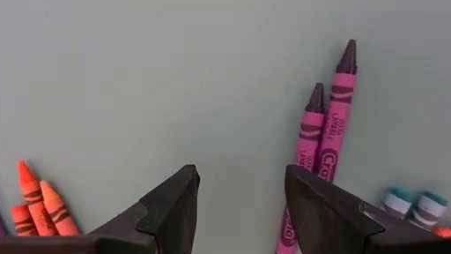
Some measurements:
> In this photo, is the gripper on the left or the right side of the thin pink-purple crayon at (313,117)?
Left
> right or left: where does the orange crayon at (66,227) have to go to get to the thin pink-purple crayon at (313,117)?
Right
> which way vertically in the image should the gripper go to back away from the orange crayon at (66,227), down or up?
Up
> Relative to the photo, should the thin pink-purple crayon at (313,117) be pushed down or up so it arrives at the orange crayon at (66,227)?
Down
